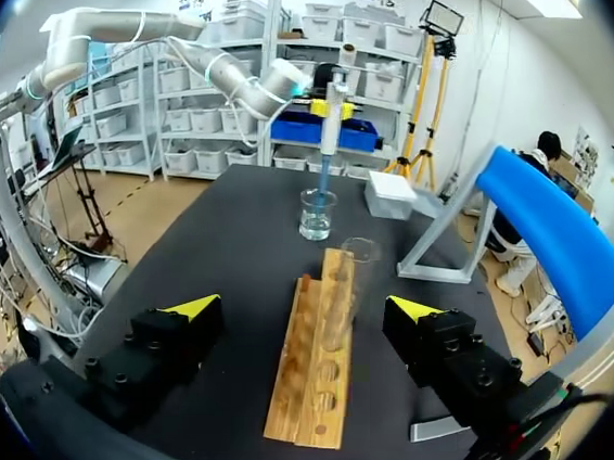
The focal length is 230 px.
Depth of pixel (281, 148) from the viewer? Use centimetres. 205.7
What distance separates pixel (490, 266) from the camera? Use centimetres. 150.5
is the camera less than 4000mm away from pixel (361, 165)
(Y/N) Y
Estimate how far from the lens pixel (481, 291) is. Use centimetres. 35.3
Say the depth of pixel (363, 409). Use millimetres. 204
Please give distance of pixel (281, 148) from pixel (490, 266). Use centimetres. 222.4
